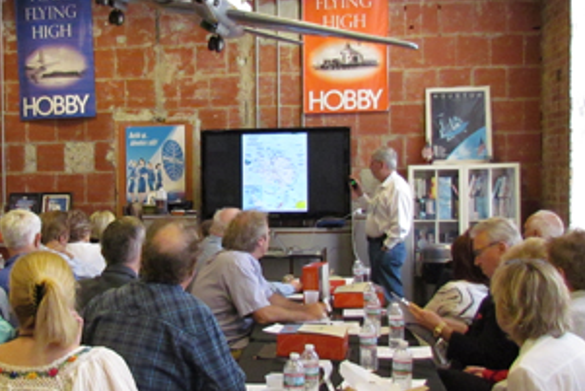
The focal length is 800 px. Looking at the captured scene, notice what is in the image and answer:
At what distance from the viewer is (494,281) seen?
2682 millimetres

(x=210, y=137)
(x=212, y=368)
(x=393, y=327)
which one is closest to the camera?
(x=212, y=368)

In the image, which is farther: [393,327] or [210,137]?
[210,137]

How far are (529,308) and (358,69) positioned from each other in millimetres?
6425

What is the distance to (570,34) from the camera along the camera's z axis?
7815mm

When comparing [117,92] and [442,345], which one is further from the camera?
[117,92]

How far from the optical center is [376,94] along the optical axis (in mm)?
8697

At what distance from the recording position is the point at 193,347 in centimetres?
267

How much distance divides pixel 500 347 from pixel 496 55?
5.72m

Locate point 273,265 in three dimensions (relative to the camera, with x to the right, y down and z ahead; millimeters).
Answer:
(-210, 719, 8230)

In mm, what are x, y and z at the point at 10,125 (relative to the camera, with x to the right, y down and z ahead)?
(-3191, -800, 8736)

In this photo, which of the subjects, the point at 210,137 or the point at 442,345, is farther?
the point at 210,137

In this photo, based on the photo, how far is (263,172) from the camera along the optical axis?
8410 mm

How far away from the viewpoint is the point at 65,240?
211 inches

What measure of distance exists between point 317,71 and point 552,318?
646 cm

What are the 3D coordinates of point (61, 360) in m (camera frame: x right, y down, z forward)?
(-0.63, 0.45, 2.11)

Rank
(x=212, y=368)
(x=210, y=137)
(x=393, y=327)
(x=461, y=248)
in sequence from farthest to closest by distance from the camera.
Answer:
(x=210, y=137)
(x=461, y=248)
(x=393, y=327)
(x=212, y=368)

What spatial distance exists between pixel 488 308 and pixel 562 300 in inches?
47.0

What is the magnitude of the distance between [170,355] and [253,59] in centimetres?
635

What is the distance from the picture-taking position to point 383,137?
344 inches

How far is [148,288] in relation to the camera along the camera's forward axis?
9.15 ft

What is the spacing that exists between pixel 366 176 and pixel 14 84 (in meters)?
4.04

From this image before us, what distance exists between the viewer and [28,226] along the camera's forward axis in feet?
15.2
